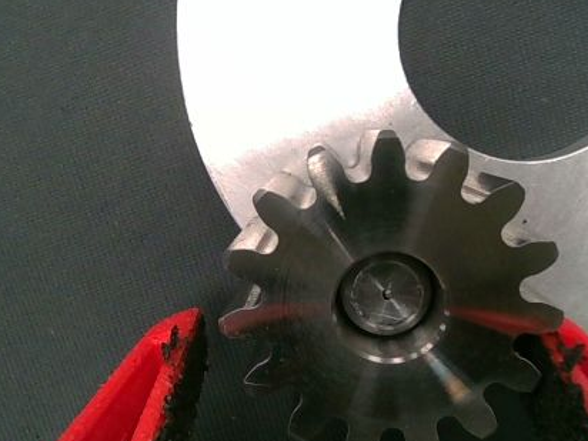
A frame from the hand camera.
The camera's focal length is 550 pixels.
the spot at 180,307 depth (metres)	0.123
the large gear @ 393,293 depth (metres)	0.082
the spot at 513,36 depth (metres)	0.109
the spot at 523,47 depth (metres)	0.109
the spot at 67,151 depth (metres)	0.118
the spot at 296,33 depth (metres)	0.105
